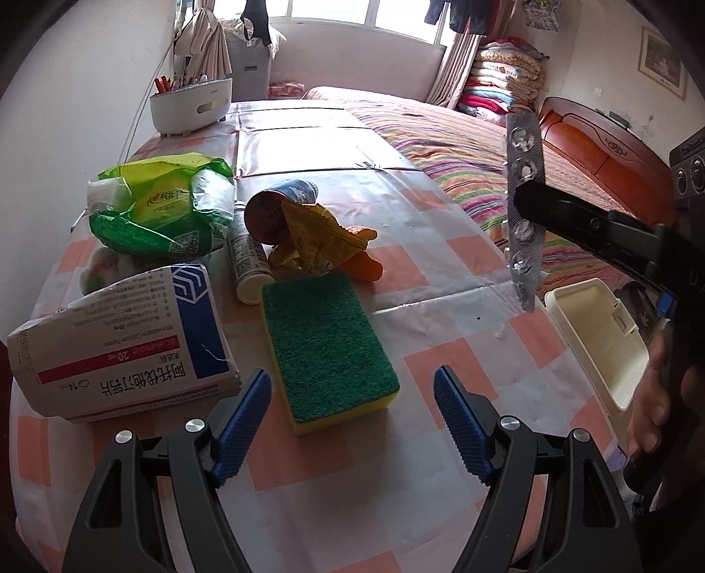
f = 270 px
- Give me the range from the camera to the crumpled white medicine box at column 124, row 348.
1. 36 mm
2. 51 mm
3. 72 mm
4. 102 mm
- 4
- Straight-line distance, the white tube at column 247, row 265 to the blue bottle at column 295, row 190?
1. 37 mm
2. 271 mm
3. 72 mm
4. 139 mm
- 3
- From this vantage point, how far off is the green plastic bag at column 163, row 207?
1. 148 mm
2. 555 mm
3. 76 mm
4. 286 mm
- 1
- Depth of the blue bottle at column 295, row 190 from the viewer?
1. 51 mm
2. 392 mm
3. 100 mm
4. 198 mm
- 4
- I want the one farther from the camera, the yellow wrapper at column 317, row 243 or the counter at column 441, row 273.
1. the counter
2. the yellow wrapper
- 1
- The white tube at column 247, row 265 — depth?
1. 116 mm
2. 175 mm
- 2
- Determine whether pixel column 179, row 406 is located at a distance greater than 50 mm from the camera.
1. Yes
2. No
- 1
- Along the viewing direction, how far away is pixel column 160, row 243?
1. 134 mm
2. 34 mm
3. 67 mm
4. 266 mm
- 1
